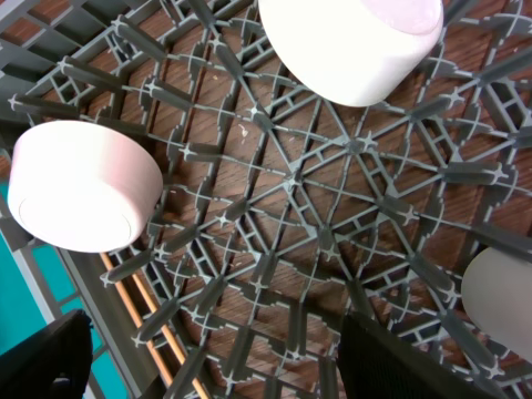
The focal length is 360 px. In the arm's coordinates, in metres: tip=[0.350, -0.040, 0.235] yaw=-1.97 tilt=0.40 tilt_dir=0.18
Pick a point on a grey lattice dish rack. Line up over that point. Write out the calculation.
Grey lattice dish rack: pixel (282, 243)
Where the gripper would land: (274, 213)
Gap right in the picture ~ 0.007 m
Gap up in the picture ~ -0.027 m
Picture right, in the arm's axes = (cos(yaw), sin(yaw)) = (cos(-1.97), sin(-1.97)) = (-0.389, -0.921)
Picture up, in the arm's axes = (-sin(yaw), cos(yaw)) = (0.921, -0.389)
Move = gap right * picture right + gap up * picture up = 0.007 * (-0.389, -0.921) + (-0.027) * (0.921, -0.389) = (-0.028, 0.004) m
Goal = tip + move = (0.350, -0.040) + (-0.028, 0.004) = (0.322, -0.036) m
Length of the move = sqrt((-0.028)**2 + 0.004**2) = 0.028 m
Lined up to begin with (within 0.02 m)? 0.028 >= 0.02, so no
